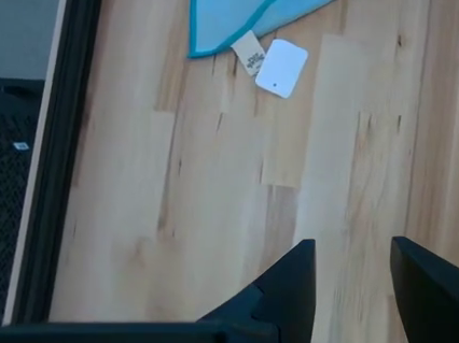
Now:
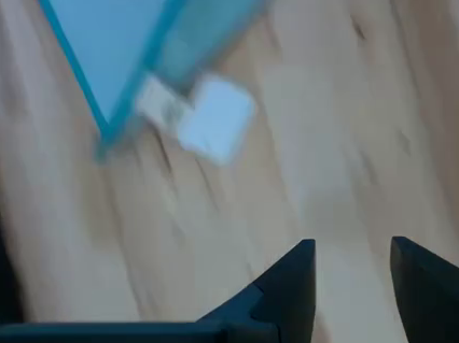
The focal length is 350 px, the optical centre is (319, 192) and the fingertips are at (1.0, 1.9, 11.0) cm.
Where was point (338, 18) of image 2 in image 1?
[389, 23]
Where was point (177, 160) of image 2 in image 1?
[241, 78]
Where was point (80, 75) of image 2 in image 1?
[193, 11]
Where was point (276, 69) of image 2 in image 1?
[336, 45]
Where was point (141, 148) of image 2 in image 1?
[220, 59]
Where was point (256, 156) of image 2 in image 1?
[298, 97]
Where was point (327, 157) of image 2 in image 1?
[345, 115]
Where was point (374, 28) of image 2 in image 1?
[409, 43]
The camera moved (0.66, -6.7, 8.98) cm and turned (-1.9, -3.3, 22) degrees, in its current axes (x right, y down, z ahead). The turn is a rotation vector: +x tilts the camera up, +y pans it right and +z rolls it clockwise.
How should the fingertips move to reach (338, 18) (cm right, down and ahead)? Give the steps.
In image 1: (389, 23)
Lens distortion: small, but there's too little parallax to triangulate reliably
Estimated depth ≈ 22.4 cm
Right of the camera ≈ 1.3 cm
Down from the camera ≈ -11.3 cm
From the fingertips = (right, down, depth) - fingertips = (1.3, -11.3, 22.4) - (1.0, 1.9, 11.0) = (0.3, -13.2, 11.4) cm
If I closed now, would that point be between the fingertips? no
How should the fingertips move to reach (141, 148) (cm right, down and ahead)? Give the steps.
In image 1: (220, 59)
Lens distortion: small
With the camera's turn undone = (220, 59) rotated by (1.9, 3.3, -22) degrees = (196, 91)
Disparity in y = 91 - 148 = -57 px
Pixels from centre = 91 - 192 = -101 px
Depth = (focal length × move down - pixels from centre × move ahead) / disparity = (350 × (-6.7) - (-101) × 8.98) / (-57) = (-2345 - (-906.98)) / (-57) = -1438.02 / (-57) = 25.2 cm
Right of the camera = (x - centre x) × depth / focal length = (141 - 319) × 25.2 / 350 = -12.8 cm
Down from the camera = (y - centre y) × depth / focal length = (148 - 192) × 25.2 / 350 = -3.2 cm
From the fingertips = (right, down, depth) - fingertips = (-12.8, -3.2, 25.2) - (1.0, 1.9, 11.0) = (-13.8, -5.1, 14.2) cm
If I closed now, would that point be between the fingertips? no
